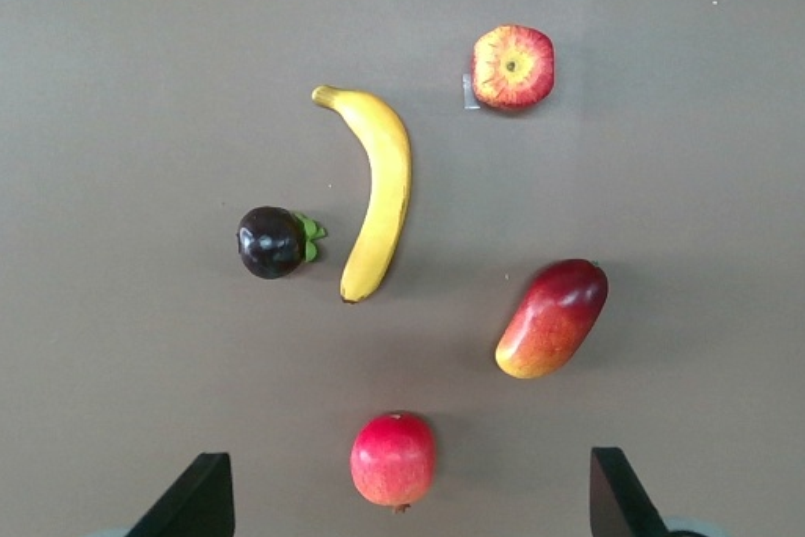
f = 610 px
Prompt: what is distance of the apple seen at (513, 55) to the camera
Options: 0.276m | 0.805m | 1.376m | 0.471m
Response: 0.471m

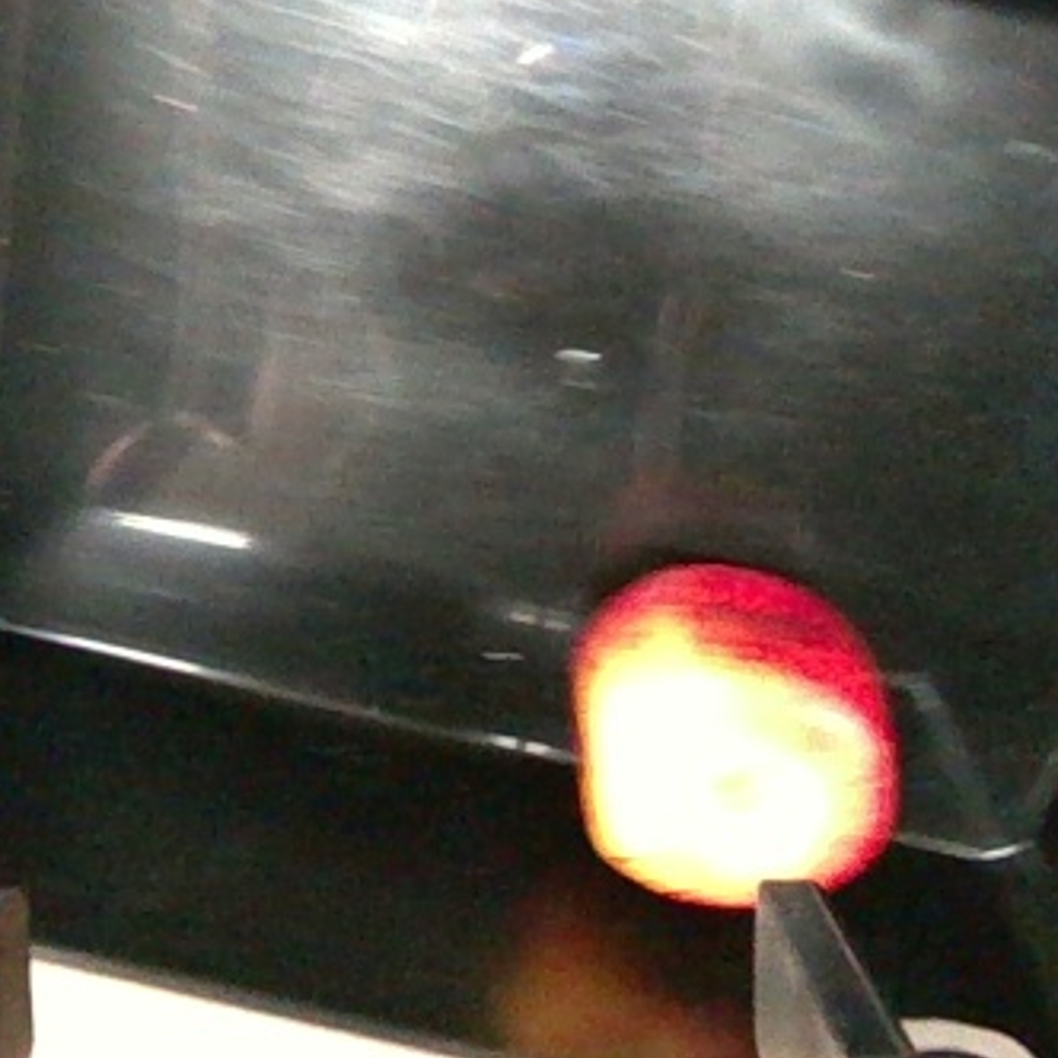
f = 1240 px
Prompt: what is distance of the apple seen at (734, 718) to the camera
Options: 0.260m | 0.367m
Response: 0.260m

